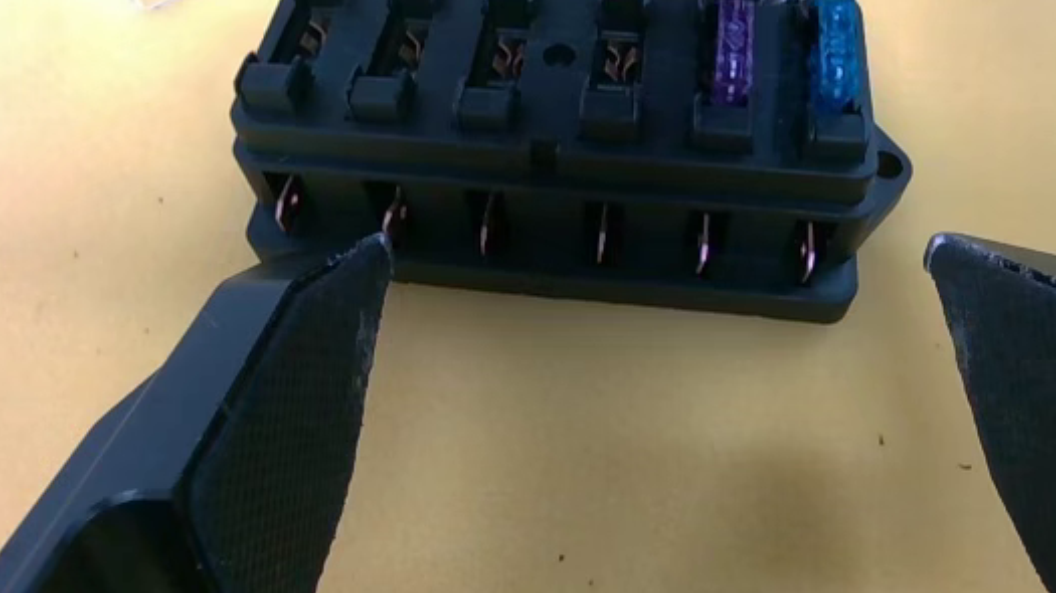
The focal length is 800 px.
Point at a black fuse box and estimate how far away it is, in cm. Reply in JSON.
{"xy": [525, 123], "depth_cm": 11.5}
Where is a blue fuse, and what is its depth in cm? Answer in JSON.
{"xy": [833, 59], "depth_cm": 11.3}
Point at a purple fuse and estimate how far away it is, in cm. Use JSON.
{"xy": [735, 39], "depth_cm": 11.6}
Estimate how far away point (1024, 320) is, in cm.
8.1
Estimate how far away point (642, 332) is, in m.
0.129
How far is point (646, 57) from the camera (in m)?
0.120
